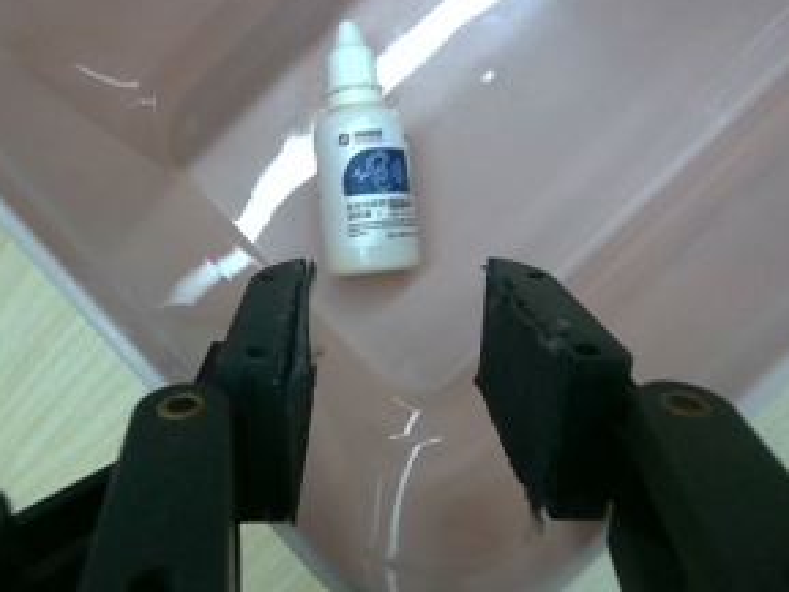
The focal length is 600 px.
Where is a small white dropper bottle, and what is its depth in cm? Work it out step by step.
Position in the image: (359, 135)
Endpoints: (350, 22), (374, 272)
Apparent size = sqrt((374 - 350)^2 + (272 - 22)^2) = 251 px
Physical size ≈ 8.3 cm
Distance from the camera = focal length * physical size / apparent size = 600 * 8.3 / 251 = 19.8 cm
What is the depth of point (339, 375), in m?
0.21
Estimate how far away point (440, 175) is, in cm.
21.1
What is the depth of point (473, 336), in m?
0.21
